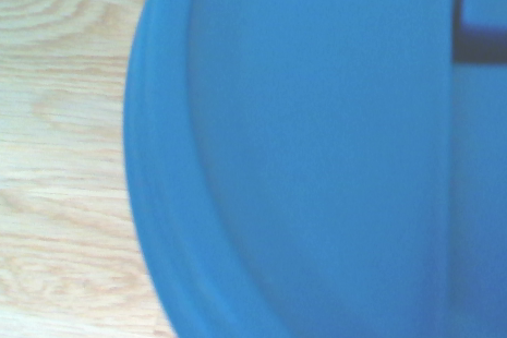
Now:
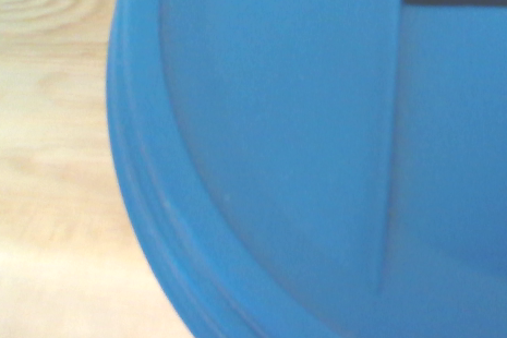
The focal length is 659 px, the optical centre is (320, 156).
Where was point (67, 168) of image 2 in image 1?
[64, 204]
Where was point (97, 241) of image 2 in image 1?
[97, 293]
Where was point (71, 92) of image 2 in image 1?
[72, 114]
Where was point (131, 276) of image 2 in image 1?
[135, 336]
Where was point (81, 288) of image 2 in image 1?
out of view
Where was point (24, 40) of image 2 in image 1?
[20, 53]
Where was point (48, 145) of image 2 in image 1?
[43, 176]
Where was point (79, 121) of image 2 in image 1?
[79, 149]
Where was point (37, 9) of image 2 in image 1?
[36, 16]
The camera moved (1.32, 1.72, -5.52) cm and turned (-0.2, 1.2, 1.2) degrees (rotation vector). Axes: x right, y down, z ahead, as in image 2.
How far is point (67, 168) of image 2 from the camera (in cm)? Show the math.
Same point in image 1: (64, 204)
Lens distortion: small
Without the rotation = (64, 204) rotated by (0.2, -1.2, -1.2) degrees = (49, 208)
Shift in y = 208 − 168 = 40 px
Pixels from centre = 208 − 156 = 52 px
Depth = (focal length × move down − pixels from centre × move ahead) ÷ shift = (659 × 1.72 − 52 × (-5.52)) ÷ 40 = (1133.48 − (-287.04)) ÷ 40 = 1420.52 ÷ 40 = 35.5 cm
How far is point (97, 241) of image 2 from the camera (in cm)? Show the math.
Same point in image 1: (97, 293)
Lens distortion: small
Without the rotation = (97, 293) rotated by (0.2, -1.2, -1.2) degrees = (85, 296)
Shift in y = 296 − 241 = 55 px
Pixels from centre = 296 − 156 = 140 px
Depth = (focal length × move down − pixels from centre × move ahead) ÷ shift = (659 × 1.72 − 140 × (-5.52)) ÷ 55 = (1133.48 − (-772.8)) ÷ 55 = 1906.28 ÷ 55 = 34.7 cm
